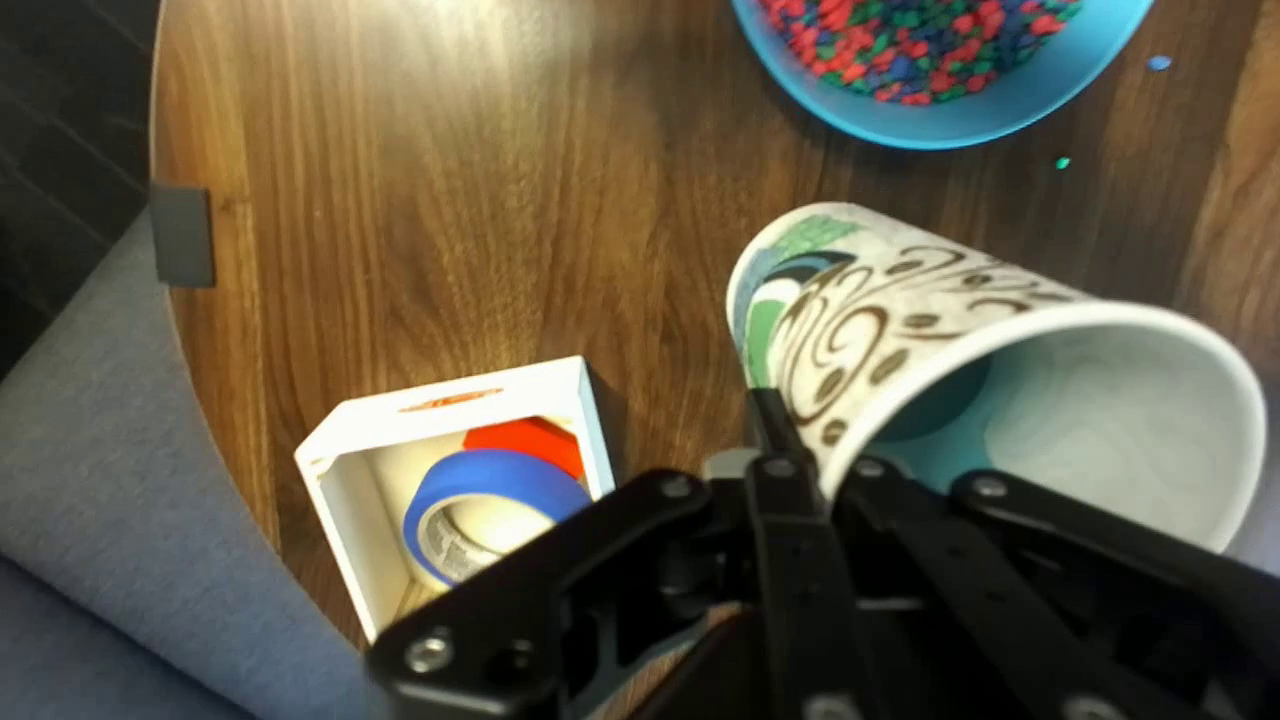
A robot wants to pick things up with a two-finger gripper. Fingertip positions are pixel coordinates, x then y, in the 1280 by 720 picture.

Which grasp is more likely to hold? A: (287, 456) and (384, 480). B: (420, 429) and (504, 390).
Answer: A

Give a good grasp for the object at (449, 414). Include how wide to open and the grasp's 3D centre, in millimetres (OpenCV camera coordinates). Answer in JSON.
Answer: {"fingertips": [[397, 380], [421, 451]], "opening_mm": 37, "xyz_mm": [-111, 25, 346]}

